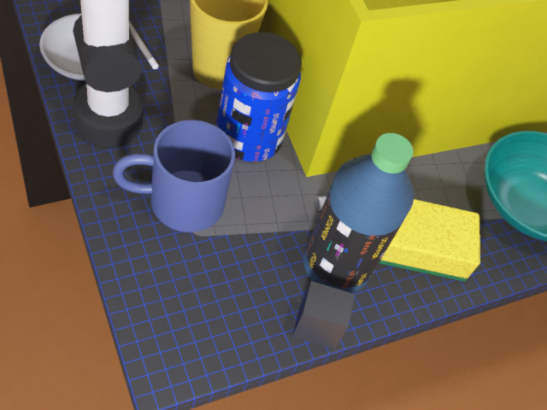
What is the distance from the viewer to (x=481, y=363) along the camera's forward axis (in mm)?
1697

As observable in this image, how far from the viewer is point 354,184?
0.60 meters

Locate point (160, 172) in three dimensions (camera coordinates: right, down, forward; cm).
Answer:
(-10.2, -2.9, 66.6)

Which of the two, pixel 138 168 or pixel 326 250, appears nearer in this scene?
pixel 326 250

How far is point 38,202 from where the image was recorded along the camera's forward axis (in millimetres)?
1719

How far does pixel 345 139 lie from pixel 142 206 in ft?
0.70

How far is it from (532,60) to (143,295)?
1.459 ft

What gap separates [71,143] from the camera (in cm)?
75.9

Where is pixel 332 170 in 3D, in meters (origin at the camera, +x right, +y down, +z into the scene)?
(0.064, -0.037, 0.792)

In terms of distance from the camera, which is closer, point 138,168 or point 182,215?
point 182,215

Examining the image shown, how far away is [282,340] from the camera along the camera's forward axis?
2.226 ft

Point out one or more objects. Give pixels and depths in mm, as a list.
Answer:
- jar (259, 94): 695 mm
- bottle (361, 215): 606 mm

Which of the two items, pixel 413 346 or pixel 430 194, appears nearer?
pixel 430 194

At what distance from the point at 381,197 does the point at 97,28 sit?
28.6 centimetres

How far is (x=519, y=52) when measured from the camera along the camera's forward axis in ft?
2.36

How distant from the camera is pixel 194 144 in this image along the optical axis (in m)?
0.72

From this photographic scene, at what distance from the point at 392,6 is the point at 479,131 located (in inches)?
9.06

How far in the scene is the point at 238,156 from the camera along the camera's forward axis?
2.537 ft
